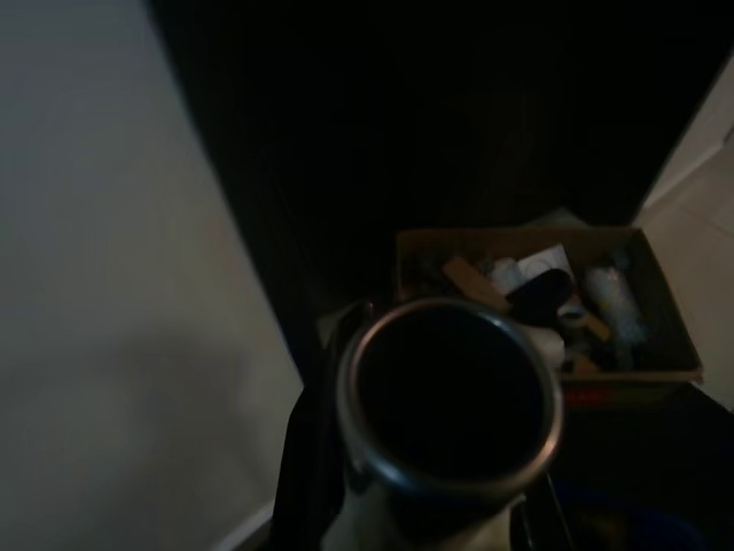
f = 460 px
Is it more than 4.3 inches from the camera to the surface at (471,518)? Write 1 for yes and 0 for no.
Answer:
0
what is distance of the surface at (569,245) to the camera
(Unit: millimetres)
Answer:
760 millimetres
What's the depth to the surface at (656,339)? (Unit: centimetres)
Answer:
68.9 centimetres
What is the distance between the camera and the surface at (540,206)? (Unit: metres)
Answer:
0.915 metres
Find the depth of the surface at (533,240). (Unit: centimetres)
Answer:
75.5 centimetres
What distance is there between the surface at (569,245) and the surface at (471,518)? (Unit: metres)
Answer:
0.770 metres
